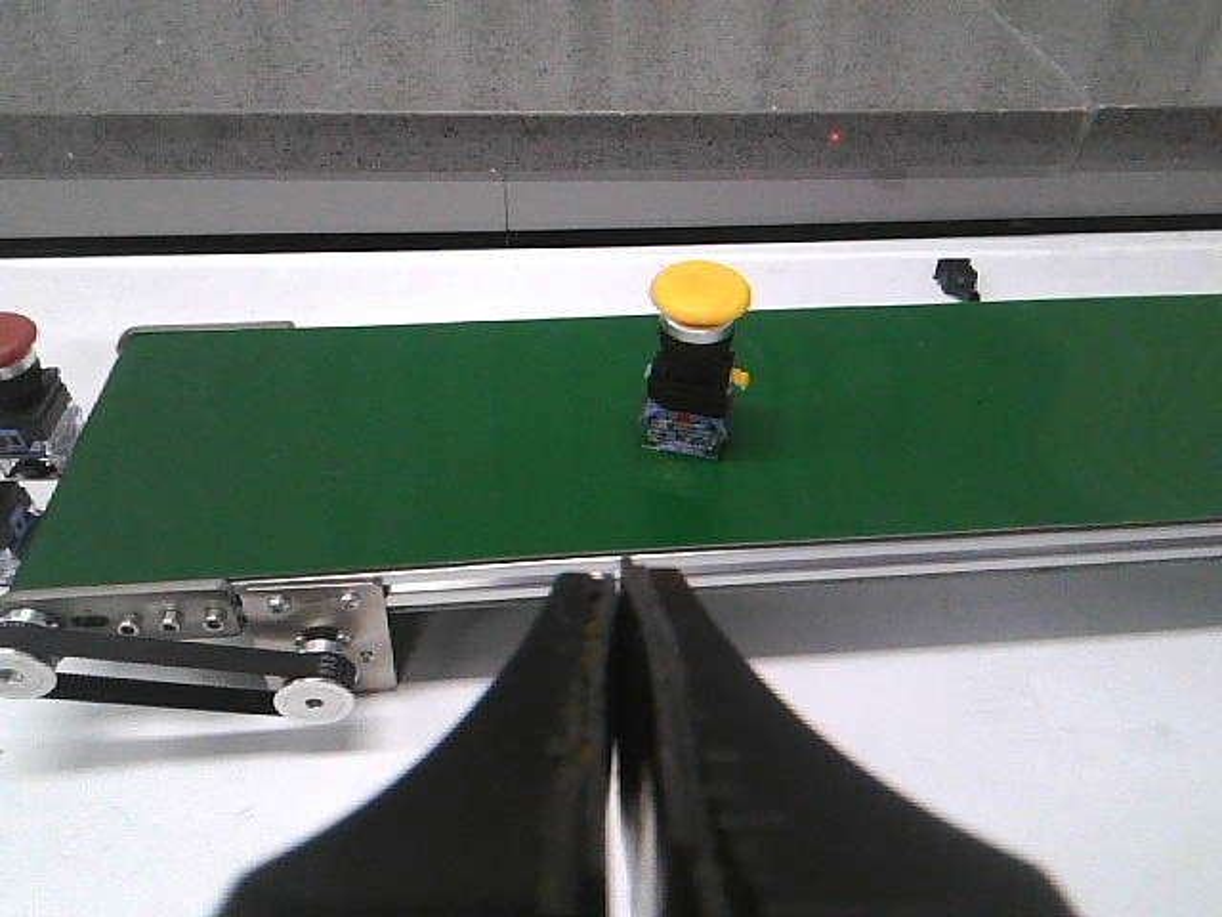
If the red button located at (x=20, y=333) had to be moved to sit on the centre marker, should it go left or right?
Right

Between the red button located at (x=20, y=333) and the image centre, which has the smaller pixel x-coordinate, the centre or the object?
The object

